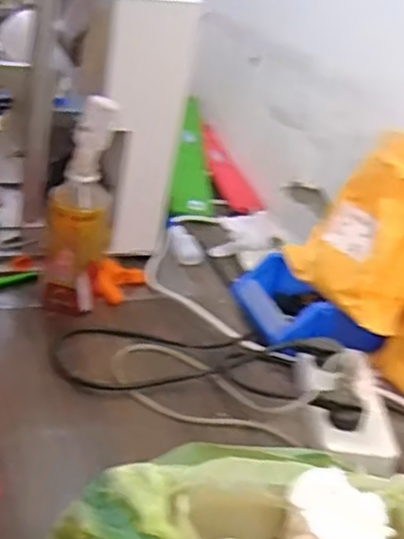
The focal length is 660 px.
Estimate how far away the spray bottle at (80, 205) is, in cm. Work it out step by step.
Opposite edges: (87, 96), (72, 314)
Real size ≈ 24.8 cm
Apparent size = √((87 - 72)² + (314 - 96)²) = 219 px
Depth = focal length · real size / apparent size = 660 · 24.8 / 219 = 74.7 cm
